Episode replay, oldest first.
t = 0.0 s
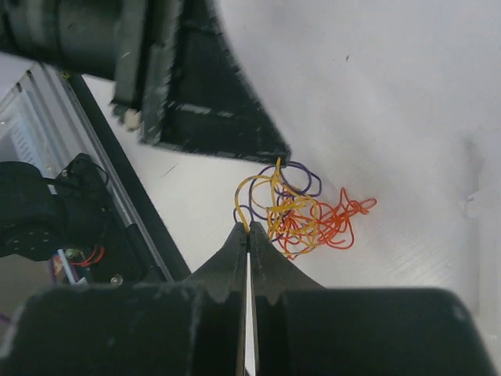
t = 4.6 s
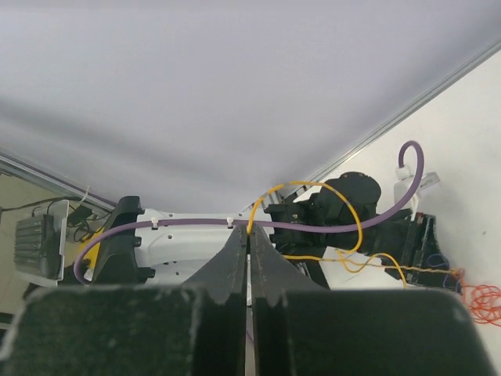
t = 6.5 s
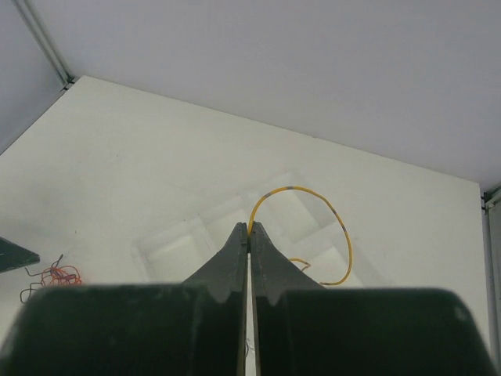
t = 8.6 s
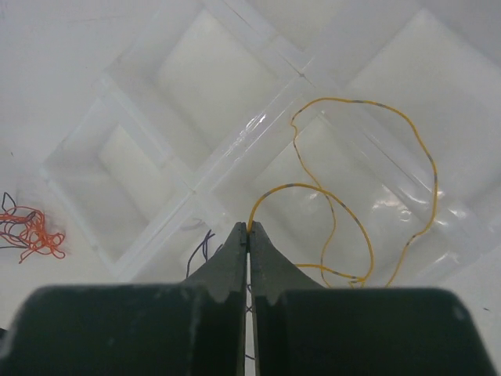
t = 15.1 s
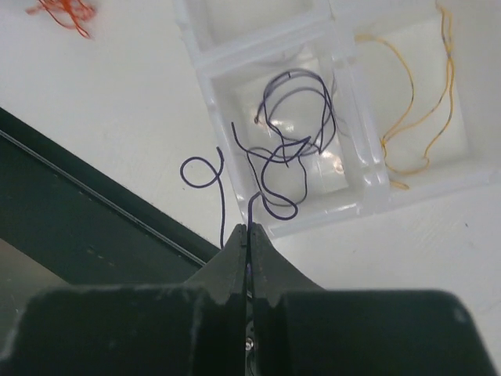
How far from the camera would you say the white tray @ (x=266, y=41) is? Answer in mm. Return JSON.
{"answer_mm": 247}
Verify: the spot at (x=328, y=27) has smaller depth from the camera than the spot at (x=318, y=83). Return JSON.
{"answer": true}
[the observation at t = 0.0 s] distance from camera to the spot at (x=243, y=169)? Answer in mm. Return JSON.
{"answer_mm": 333}
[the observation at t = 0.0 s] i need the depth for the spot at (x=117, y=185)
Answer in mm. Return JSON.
{"answer_mm": 395}
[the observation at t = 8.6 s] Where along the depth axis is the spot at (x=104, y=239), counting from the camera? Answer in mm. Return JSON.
{"answer_mm": 292}
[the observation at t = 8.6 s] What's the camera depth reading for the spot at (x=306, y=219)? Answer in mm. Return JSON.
{"answer_mm": 293}
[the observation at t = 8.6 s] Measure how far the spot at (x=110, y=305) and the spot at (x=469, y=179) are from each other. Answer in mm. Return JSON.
{"answer_mm": 286}
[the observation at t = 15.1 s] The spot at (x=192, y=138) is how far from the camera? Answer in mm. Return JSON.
{"answer_mm": 354}
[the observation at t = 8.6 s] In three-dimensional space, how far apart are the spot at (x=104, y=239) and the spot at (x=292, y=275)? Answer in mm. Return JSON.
{"answer_mm": 259}
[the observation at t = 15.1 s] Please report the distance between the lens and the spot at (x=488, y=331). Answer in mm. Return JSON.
{"answer_mm": 348}
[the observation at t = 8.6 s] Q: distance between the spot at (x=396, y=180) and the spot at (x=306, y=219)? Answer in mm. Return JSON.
{"answer_mm": 109}
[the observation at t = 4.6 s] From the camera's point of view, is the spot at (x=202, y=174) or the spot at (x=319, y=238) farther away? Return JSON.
{"answer": "spot at (x=202, y=174)"}
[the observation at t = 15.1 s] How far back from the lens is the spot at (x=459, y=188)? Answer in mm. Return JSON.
{"answer_mm": 288}
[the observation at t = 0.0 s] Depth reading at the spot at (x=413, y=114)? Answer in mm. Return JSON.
{"answer_mm": 276}
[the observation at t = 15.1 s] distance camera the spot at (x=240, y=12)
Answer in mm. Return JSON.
{"answer_mm": 315}
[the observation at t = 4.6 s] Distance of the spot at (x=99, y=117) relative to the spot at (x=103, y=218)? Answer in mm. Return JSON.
{"answer_mm": 266}
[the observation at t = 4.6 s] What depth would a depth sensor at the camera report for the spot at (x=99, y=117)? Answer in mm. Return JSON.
{"answer_mm": 592}
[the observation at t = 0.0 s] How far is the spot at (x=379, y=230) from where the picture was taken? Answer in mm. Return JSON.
{"answer_mm": 275}
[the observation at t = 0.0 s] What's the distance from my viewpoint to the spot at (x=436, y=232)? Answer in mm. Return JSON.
{"answer_mm": 258}
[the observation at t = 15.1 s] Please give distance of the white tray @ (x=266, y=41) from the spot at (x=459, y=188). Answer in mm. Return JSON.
{"answer_mm": 225}
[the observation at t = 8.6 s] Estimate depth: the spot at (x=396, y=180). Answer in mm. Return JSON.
{"answer_mm": 198}
